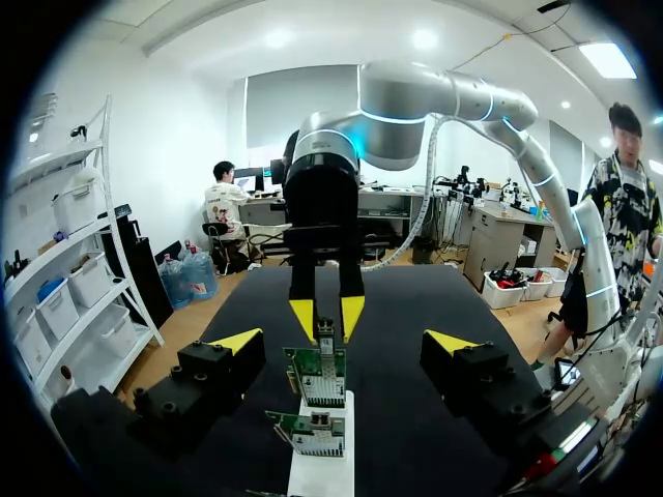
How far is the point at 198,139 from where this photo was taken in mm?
2066

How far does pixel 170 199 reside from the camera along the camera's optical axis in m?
1.79

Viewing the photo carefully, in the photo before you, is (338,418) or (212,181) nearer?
(338,418)

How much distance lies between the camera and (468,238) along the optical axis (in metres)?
2.34

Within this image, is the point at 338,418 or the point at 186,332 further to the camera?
the point at 186,332

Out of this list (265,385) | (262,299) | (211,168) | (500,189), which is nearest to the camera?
(265,385)

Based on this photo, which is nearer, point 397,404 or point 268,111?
point 397,404

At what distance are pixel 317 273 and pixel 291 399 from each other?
407 millimetres

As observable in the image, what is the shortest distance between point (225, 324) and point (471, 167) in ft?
10.96

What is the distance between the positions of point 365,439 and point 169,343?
5.483ft

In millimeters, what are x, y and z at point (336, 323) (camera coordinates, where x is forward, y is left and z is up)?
(454, 13, -152)

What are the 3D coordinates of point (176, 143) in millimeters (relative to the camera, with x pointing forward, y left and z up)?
(1704, 1875, 1247)

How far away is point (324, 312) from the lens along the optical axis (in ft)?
1.60

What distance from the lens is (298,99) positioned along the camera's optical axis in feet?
8.04

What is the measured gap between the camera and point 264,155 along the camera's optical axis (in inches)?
111.03

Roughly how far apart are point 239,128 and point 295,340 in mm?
3371

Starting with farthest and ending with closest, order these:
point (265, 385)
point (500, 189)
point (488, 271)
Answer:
point (500, 189)
point (488, 271)
point (265, 385)

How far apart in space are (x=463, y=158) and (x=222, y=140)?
139.62 inches

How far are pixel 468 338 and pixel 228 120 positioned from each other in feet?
12.26

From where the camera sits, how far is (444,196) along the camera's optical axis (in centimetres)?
233.6

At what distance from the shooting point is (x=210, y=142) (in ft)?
7.68

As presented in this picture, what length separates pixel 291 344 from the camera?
393mm

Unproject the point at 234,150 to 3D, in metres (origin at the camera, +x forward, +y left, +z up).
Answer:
(2.784, 1.643, 1.572)
